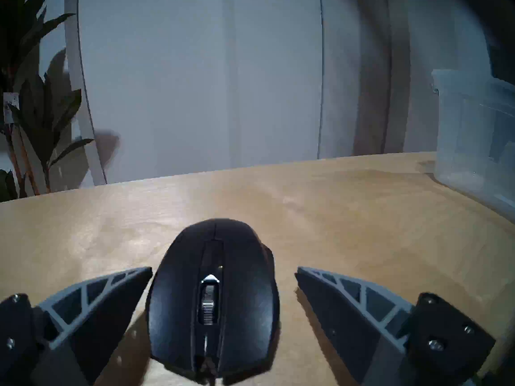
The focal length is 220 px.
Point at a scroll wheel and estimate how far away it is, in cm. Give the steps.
Pixel: (209, 292)
Edge pixels: (207, 325), (209, 283)
Size in the image = sqrt((209 - 207)^2 + (325 - 283)^2) = 42 px
Physical size ≈ 1.6 cm
Distance = focal length * physical size / size in the image = 220 * 1.6 / 42 = 8.4 cm
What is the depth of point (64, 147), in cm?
96.8
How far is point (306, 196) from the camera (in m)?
0.253
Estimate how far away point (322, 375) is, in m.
0.083
